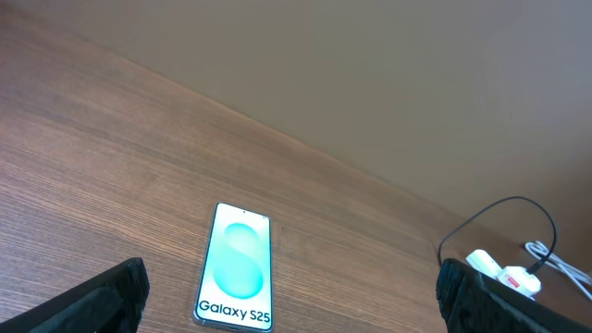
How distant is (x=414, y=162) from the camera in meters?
0.67

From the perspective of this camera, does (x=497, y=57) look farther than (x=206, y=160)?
Yes

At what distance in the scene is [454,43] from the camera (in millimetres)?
540

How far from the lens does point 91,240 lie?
0.836 feet

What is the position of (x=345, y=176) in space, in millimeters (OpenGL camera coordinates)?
(99, -18, -609)

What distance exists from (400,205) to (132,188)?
501 millimetres

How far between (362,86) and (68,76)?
18.87 inches

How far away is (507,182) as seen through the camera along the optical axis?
2.290 feet

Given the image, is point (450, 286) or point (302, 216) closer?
point (450, 286)

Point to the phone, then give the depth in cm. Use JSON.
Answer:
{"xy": [237, 268], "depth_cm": 29.4}

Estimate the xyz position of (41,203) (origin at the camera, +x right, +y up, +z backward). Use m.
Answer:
(-0.222, -0.032, -0.258)

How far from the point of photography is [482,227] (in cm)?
76.8

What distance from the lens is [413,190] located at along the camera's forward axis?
2.321 feet

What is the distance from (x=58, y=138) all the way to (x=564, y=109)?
2.823 feet

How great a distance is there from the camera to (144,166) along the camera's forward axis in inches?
14.06

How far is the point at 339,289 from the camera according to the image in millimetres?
351

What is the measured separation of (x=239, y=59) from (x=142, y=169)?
297 millimetres

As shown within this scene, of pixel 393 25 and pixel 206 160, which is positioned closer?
pixel 206 160
